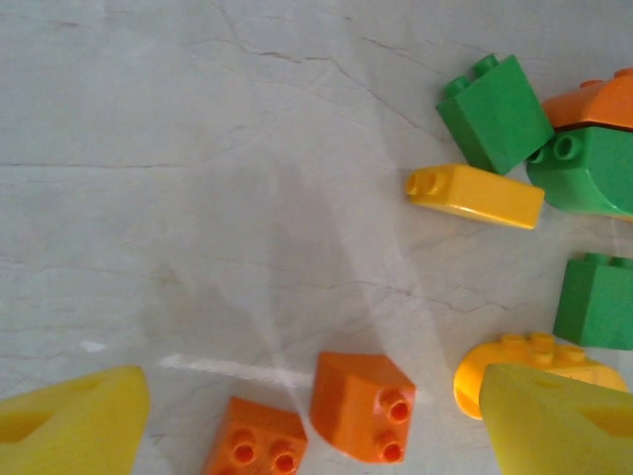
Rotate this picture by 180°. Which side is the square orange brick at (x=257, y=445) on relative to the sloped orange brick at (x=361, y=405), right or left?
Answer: right
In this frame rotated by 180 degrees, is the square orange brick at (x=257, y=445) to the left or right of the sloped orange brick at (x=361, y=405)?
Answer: right
